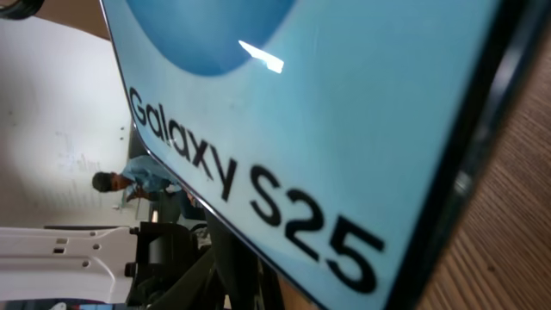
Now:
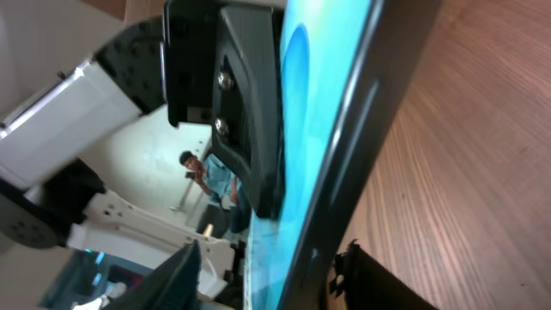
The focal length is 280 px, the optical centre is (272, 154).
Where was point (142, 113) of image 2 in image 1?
moved
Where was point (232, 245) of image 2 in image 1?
[132, 231]
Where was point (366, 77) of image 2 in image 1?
moved
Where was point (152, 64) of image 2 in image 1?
out of view
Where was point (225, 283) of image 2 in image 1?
[130, 280]
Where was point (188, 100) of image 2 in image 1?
moved
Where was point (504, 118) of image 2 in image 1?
out of view
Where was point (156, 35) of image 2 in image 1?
out of view
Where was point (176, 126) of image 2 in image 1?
moved
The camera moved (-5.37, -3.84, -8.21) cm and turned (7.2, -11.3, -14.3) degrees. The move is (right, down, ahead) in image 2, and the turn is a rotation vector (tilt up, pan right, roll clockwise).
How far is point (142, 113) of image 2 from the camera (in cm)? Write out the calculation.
Same point in image 1: it moved, so can't triangulate
Depth ~ 22.6 cm
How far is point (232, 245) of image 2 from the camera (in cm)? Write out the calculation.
Same point in image 1: (132, 231)
Lens distortion: small
Without the rotation = (132, 231) rotated by (-7.2, 11.3, 14.3) degrees = (174, 233)
Parallax in x = 174 - 232 = -58 px
Pixels from centre = 174 - 272 = -98 px
Depth = (focal length * move right - pixels from centre * move ahead) / parallax = (280 * (-5.37) - (-98) * (-8.21)) / (-58) = (-1503.6 - 804.58) / (-58) = -2308.18 / (-58) = 39.8 cm
